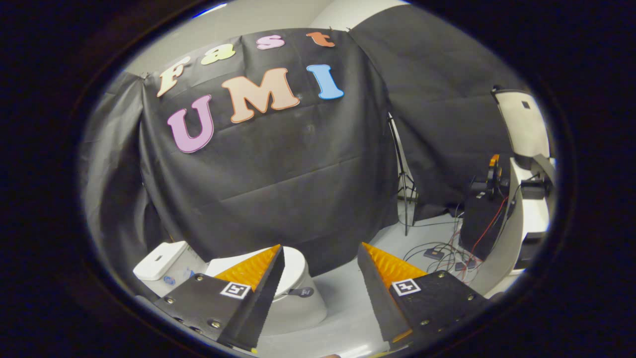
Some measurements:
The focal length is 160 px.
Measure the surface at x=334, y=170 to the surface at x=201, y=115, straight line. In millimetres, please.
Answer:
777 mm.
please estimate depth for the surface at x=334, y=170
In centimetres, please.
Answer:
80.4 cm.
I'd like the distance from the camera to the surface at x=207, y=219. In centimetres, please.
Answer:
69.6 cm.
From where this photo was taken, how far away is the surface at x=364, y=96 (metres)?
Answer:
0.776 m.
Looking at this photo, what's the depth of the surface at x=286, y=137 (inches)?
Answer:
28.8 in.
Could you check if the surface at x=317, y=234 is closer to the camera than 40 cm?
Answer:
No.
